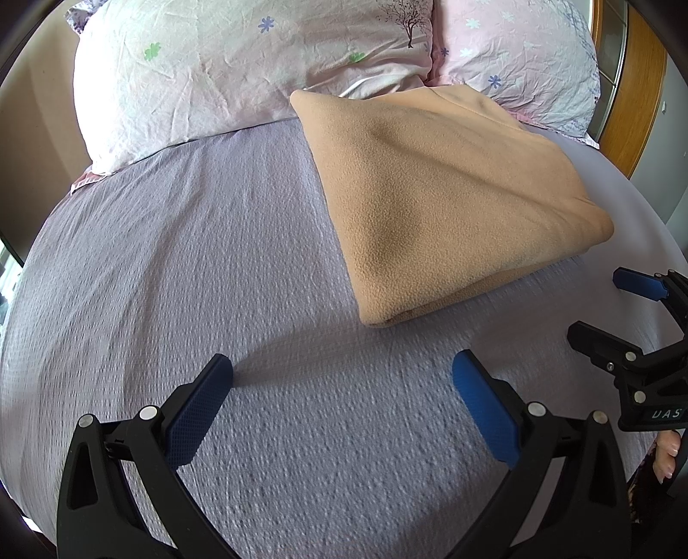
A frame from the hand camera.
[INFO] the tan fleece garment @ [447, 207] compared to the lavender bed sheet @ [215, 258], nearer: The tan fleece garment
[INFO] range to the surface at [496, 173]: 13.6 cm
[INFO] camera depth of the surface at [503, 400]: 6.6 cm
[INFO] depth of the surface at [562, 236]: 11.2 cm
